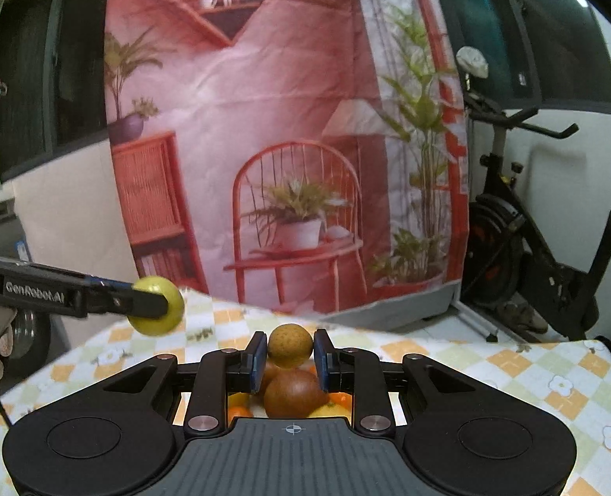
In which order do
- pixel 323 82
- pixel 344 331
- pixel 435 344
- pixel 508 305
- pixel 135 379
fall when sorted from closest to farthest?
1. pixel 135 379
2. pixel 435 344
3. pixel 344 331
4. pixel 323 82
5. pixel 508 305

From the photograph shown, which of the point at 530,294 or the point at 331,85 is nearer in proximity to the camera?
the point at 331,85

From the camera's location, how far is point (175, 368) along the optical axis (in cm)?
8.2

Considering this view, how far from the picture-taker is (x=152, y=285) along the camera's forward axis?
0.185 m

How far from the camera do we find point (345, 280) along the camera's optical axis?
3.356 ft

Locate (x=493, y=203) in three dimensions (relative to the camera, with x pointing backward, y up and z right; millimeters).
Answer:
(-1032, 198, 785)

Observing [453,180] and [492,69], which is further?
[492,69]

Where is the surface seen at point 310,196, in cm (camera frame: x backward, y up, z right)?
(-90.9, 16.3, 1.6)

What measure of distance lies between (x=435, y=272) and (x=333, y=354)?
115.1 centimetres

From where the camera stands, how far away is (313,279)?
3.239ft

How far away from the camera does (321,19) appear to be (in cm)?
75.1

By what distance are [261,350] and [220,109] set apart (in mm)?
818

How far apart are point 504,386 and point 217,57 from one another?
0.999 meters

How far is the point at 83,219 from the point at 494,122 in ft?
5.281

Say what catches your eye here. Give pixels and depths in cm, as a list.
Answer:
- reddish-brown fruit [294,393]: 24.6 cm
- green fruit [175,307]: 19.3 cm
- small brown fruit [290,344]: 13.3 cm
- printed red chair [294,257]: 94.8 cm

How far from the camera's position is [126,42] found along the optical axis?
1.992 feet

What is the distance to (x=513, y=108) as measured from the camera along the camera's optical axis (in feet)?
3.685

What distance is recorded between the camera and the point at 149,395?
6.0cm
